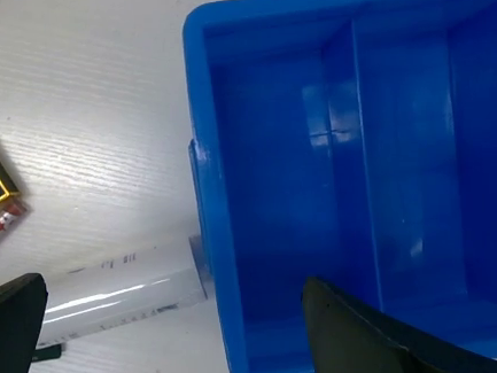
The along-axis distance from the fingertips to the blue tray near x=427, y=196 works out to 133 millimeters.
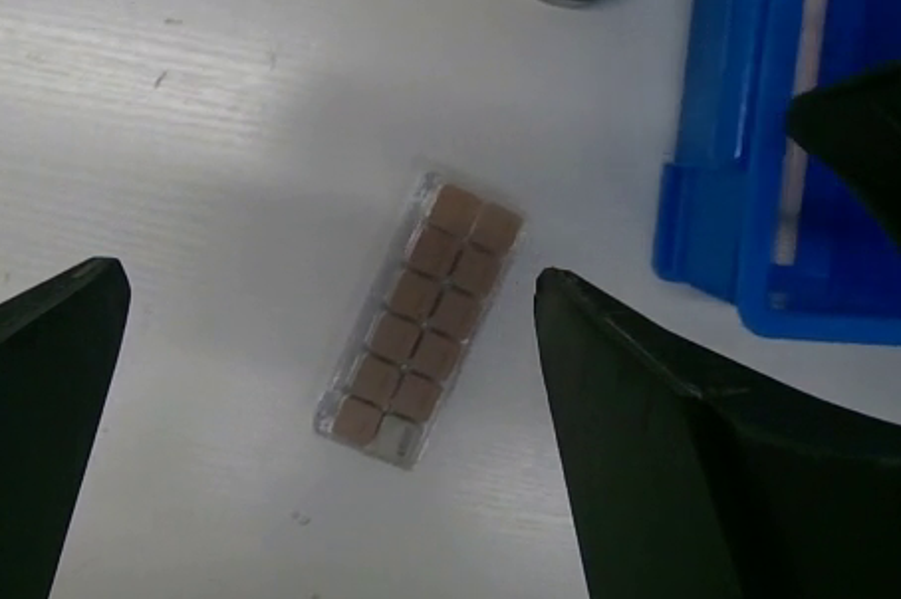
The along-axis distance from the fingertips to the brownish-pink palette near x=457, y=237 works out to 122 millimeters.
